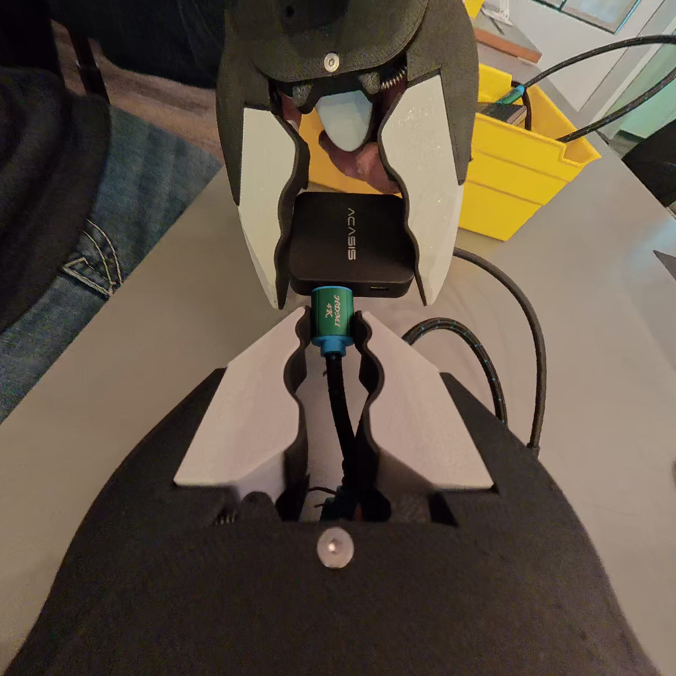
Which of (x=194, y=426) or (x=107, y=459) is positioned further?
(x=107, y=459)

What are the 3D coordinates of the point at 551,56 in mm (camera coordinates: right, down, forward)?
(2557, -3370, 3676)

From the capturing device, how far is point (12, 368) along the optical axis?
0.568 feet

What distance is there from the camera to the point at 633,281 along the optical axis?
0.375m

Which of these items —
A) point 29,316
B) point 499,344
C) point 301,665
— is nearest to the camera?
point 301,665

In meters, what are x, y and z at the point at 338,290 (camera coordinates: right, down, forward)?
(0.000, -0.022, 0.138)

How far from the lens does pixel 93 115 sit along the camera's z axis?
256 millimetres

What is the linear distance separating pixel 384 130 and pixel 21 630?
0.232 m

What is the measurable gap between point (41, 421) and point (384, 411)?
0.545 feet

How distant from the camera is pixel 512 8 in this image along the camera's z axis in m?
3.417

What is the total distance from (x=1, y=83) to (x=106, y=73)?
7.583 feet

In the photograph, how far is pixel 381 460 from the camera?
69 mm

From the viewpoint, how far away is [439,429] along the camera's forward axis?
7.5 cm

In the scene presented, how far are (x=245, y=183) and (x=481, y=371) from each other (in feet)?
0.661

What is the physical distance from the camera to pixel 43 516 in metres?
0.122

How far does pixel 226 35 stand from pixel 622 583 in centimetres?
33.2

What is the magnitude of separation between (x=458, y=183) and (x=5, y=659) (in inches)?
9.49

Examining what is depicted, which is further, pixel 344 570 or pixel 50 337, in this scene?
pixel 50 337

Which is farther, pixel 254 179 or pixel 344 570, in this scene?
pixel 254 179

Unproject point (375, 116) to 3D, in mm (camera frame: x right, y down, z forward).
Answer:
(18, -108, 148)

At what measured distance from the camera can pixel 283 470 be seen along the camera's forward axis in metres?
0.069

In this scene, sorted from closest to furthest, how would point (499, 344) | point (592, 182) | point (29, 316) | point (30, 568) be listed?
point (30, 568), point (29, 316), point (499, 344), point (592, 182)

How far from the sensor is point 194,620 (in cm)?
4.1
